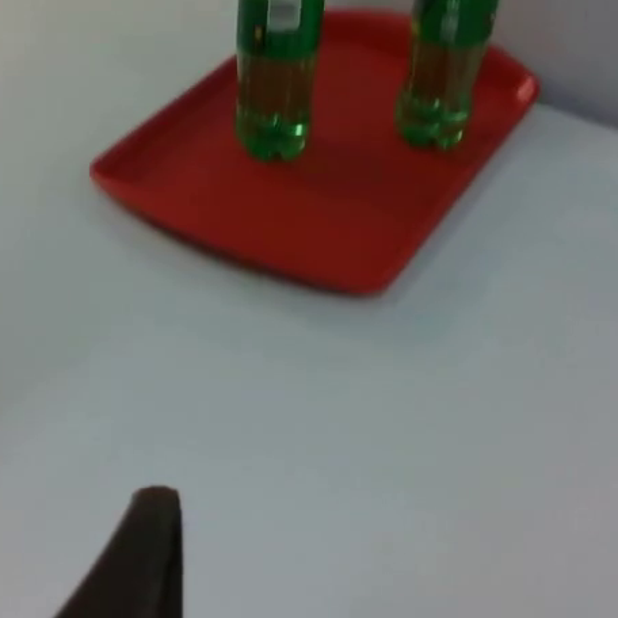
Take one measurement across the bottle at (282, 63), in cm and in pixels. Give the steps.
True span ≈ 5.7 cm
Edges: (239, 61), (314, 65)
Apparent span = √((314 - 239)² + (65 - 61)²) = 75 px
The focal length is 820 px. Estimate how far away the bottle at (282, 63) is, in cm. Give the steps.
Depth = focal length · true span / apparent span = 820 · 5.7 / 75 = 62.3 cm
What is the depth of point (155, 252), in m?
0.597
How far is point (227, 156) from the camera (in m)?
0.681
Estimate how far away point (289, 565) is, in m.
0.425
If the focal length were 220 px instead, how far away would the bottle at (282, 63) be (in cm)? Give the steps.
Depth = focal length · true span / apparent span = 220 · 5.7 / 75 = 16.7 cm
